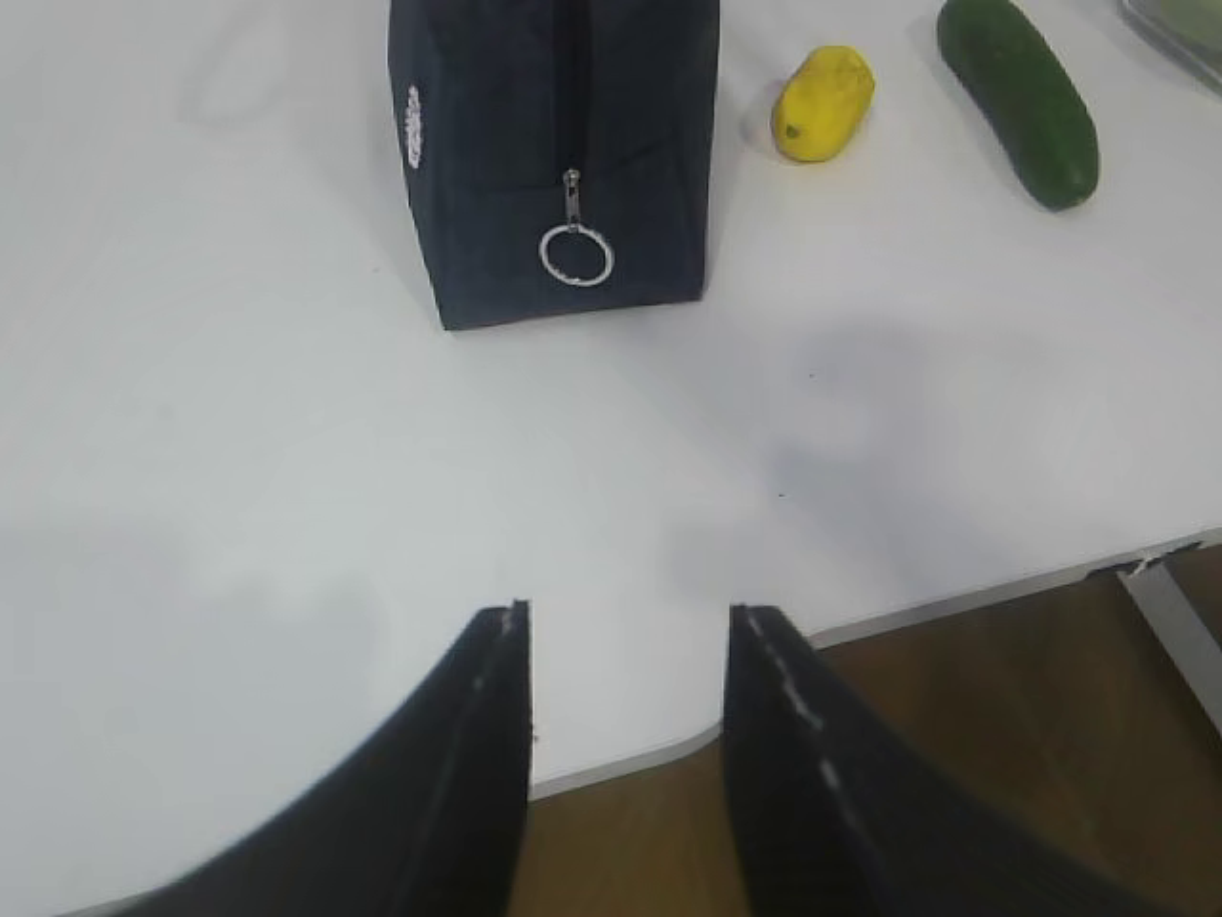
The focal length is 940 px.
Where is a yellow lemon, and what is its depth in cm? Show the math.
Pixel: (825, 100)
Edges: (789, 158), (855, 52)
Size in the image = √((855 − 789)² + (158 − 52)²) = 125 px
Real size ≈ 6.1 cm
Depth = focal length × real size / size in the image = 940 × 6.1 / 125 = 45.9 cm
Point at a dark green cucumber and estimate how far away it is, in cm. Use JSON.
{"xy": [999, 56], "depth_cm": 49.6}
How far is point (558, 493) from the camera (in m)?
0.38
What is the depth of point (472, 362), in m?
0.42
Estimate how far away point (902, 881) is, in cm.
6.4
